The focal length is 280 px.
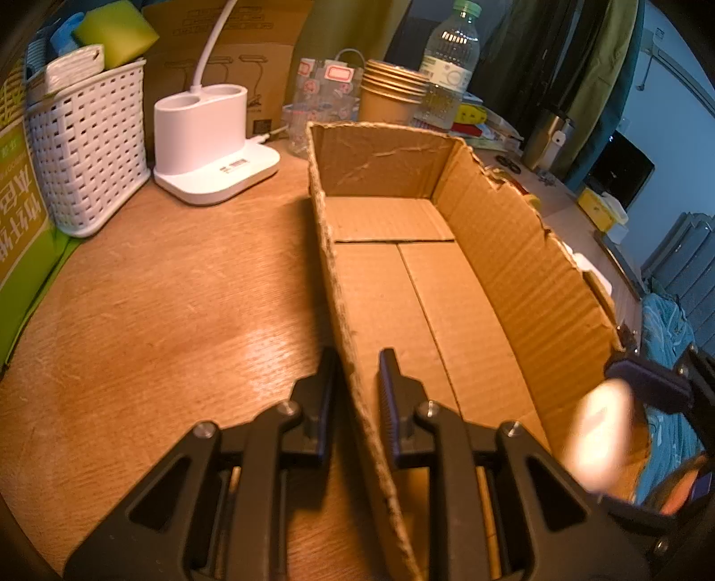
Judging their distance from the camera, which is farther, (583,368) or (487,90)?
(487,90)

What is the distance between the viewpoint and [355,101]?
22.5cm

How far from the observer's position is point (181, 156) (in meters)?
0.167

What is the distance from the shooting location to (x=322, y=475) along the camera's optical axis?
0.318 feet

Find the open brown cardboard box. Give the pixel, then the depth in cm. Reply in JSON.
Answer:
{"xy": [513, 250], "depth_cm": 15.5}

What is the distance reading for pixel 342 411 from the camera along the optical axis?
11.6 cm

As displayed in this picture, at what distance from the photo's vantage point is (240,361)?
0.119 metres

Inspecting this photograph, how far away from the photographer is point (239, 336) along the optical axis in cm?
12.6

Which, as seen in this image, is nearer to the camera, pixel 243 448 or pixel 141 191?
pixel 243 448

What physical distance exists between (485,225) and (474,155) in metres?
0.058

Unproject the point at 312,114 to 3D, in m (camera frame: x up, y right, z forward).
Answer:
(0.164, -0.041, 0.219)

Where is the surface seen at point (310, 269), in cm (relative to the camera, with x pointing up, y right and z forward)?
(1.2, -2.7, 16.4)

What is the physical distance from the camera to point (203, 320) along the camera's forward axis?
12.6 centimetres

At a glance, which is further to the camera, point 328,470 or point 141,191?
point 141,191

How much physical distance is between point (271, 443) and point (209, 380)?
0.066 meters

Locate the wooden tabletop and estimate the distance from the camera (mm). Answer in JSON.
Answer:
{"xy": [156, 313], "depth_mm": 119}

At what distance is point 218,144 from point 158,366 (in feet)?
0.601

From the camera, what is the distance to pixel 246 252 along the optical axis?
160mm

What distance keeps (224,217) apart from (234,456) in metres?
0.162
